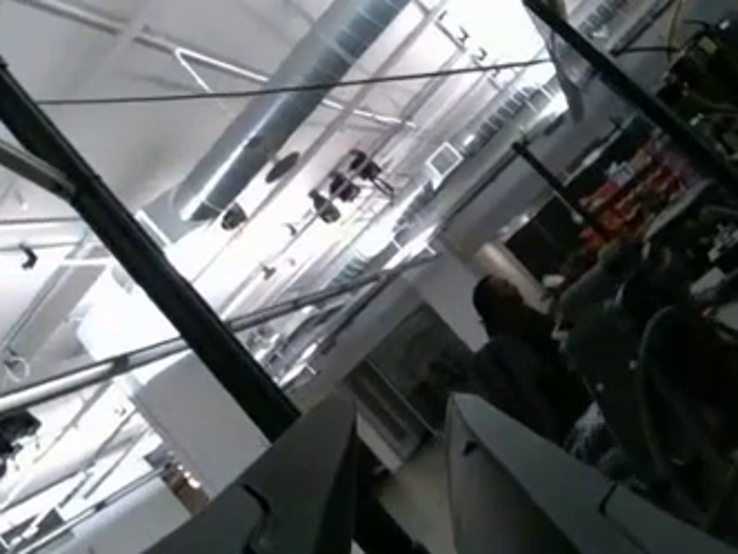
Tell me which of the spot at (719, 297) and the spot at (358, 194) sits nearer to the lens.
=> the spot at (719, 297)
What's the depth to the spot at (18, 330)?
=> Somewhere near 13.5 ft.
What's the depth of the spot at (550, 216) in this frame?
=> That's 16.7 ft.
How much distance separates the camera from the spot at (74, 490)?
=> I'd estimate 16.9 ft.
Give me the range from the camera to the spot at (352, 352).
=> Its depth is about 17.5 ft.
